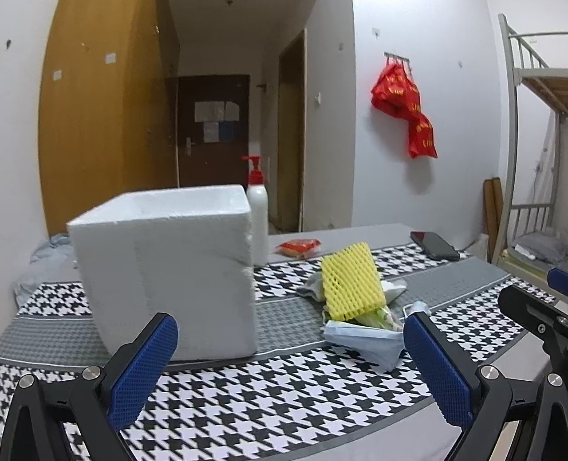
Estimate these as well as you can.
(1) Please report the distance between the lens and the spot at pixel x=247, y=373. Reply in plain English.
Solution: In this image, the depth of the spot at pixel x=247, y=373 is roughly 25.1 cm.
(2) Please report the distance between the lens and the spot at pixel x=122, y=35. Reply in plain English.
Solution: In this image, the depth of the spot at pixel x=122, y=35 is roughly 100.7 cm.
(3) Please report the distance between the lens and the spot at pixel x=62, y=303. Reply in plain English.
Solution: In this image, the depth of the spot at pixel x=62, y=303 is roughly 33.4 cm.
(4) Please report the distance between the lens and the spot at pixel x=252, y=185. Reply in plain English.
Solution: In this image, the depth of the spot at pixel x=252, y=185 is roughly 47.7 cm.
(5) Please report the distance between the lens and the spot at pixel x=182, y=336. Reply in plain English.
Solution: In this image, the depth of the spot at pixel x=182, y=336 is roughly 24.8 cm.
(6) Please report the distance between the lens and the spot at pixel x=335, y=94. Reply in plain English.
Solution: In this image, the depth of the spot at pixel x=335, y=94 is roughly 159.1 cm.
